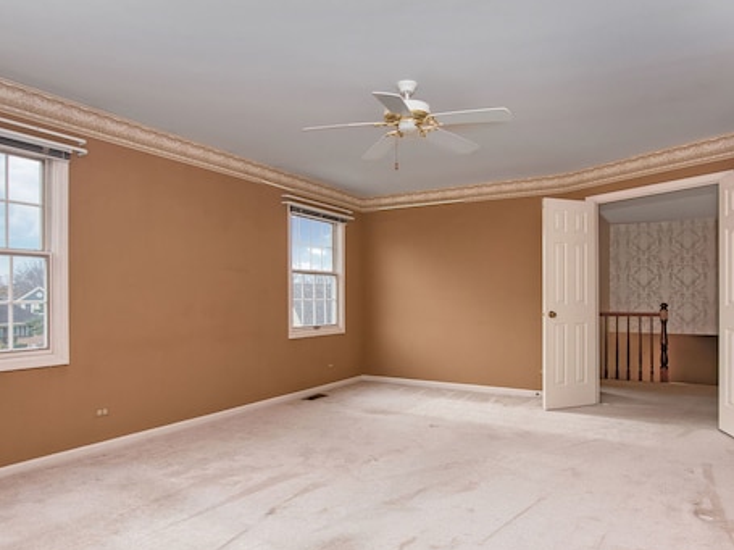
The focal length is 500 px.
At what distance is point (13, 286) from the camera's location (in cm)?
354

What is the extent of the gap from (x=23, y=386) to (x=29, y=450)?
1.44 ft

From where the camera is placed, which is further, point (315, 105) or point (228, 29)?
point (315, 105)

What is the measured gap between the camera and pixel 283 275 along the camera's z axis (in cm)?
564

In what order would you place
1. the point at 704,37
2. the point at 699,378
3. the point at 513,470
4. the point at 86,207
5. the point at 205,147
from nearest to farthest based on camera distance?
1. the point at 704,37
2. the point at 513,470
3. the point at 86,207
4. the point at 205,147
5. the point at 699,378

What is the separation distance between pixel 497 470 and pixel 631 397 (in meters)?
3.08

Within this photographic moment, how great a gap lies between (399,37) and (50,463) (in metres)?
3.57

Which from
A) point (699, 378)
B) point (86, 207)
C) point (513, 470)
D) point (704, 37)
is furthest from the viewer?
point (699, 378)

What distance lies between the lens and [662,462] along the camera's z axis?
10.9 feet

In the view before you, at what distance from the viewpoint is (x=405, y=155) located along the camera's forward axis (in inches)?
191

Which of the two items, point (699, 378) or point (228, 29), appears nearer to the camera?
point (228, 29)

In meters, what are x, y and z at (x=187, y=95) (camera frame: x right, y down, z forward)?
(-1.21, -1.22, 3.57)

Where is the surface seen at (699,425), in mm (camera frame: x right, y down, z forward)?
(2991, 1350, 4247)

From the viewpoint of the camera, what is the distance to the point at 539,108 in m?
3.63

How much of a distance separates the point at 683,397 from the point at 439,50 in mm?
4871

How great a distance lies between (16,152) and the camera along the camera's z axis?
3.51 metres

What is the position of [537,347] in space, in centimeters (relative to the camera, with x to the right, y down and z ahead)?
(198, 84, 562)

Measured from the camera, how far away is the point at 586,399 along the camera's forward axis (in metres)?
5.16

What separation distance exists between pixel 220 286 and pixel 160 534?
2.72 meters

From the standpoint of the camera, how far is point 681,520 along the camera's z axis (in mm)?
2443

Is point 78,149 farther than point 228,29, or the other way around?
point 78,149

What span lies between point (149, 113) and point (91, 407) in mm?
2240

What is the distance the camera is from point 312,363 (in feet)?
19.7
